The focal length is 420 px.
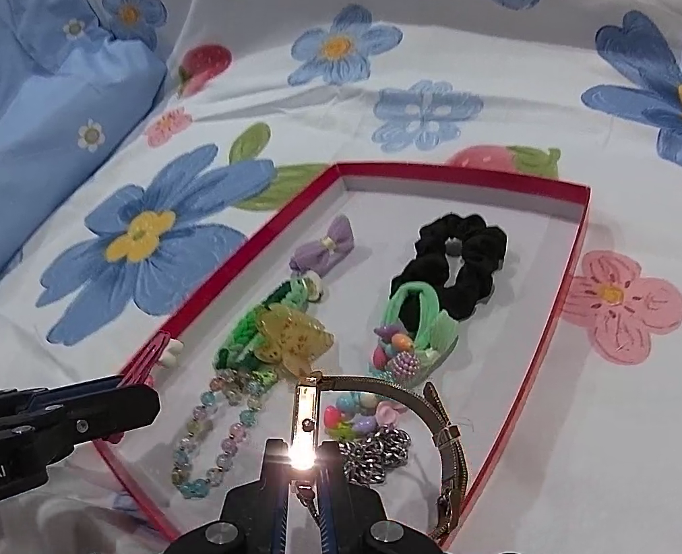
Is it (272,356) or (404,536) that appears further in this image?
(272,356)

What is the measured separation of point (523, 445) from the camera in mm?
158

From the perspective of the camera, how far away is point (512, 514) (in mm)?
137

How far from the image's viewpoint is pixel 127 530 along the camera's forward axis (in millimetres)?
155

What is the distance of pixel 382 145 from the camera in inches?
15.48

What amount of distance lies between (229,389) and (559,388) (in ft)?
0.580

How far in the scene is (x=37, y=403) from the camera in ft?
0.460

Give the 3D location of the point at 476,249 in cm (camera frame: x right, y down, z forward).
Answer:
(7.8, -1.7, 23.0)

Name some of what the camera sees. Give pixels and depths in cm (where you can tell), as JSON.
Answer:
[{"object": "silver chain", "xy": [373, 455]}, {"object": "bead bracelet", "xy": [215, 442]}, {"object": "red-rimmed shallow box", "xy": [562, 278]}, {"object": "gold watch", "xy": [306, 415], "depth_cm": 12.4}, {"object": "black scrunchie", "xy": [464, 260], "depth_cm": 23.2}]

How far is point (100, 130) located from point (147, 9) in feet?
0.778

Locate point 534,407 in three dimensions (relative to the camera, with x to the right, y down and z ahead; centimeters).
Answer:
(9.1, 5.6, 17.0)

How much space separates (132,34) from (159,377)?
66.7cm

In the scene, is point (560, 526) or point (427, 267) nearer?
point (560, 526)

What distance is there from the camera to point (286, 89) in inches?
18.72

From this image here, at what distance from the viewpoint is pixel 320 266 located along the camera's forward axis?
0.280m

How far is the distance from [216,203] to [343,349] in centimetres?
22.0

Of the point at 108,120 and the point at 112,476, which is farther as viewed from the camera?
the point at 108,120

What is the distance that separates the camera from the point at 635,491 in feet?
0.411
